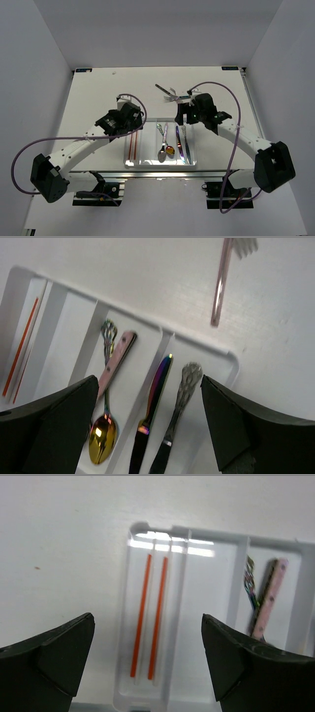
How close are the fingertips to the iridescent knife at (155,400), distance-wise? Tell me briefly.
About 125 mm.
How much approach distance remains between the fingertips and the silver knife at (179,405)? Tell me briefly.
Roughly 34 mm.
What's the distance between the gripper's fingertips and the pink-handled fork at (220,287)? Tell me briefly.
The gap is 166 mm.
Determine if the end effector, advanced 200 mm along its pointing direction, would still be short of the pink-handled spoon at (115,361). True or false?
False
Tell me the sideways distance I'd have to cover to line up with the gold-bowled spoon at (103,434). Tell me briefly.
About 68 mm left.
